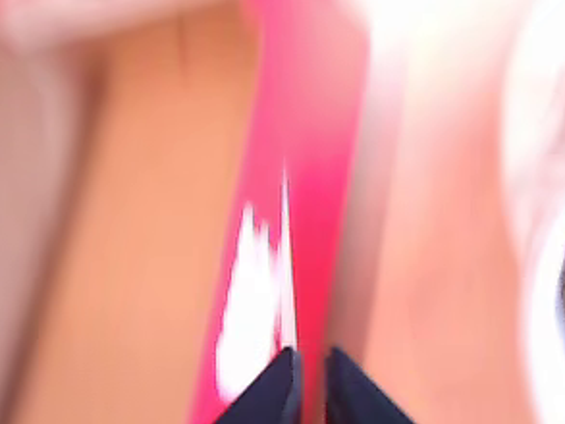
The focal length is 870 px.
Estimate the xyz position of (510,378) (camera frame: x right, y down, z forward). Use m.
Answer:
(0.088, 0.065, 0.342)

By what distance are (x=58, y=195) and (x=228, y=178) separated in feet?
0.42

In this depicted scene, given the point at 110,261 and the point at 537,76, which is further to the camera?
the point at 110,261

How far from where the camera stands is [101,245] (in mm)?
499

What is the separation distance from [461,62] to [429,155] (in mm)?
48

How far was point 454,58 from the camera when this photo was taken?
410mm

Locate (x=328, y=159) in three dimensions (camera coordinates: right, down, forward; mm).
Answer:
(21, -24, 393)

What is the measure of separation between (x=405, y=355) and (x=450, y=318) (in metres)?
0.03

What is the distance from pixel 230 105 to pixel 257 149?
0.443ft

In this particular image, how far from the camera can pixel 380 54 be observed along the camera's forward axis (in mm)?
437

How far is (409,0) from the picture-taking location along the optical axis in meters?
0.44

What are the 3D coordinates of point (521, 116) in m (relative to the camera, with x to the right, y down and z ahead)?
(0.104, -0.042, 0.379)

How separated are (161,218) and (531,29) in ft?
0.71

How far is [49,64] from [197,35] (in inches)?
3.64

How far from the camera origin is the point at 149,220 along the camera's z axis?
19.06 inches

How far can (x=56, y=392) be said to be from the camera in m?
0.48

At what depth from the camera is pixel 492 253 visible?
36.4cm

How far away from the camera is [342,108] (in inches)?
15.98

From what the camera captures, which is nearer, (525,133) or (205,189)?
(525,133)

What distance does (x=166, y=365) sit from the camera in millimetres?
441
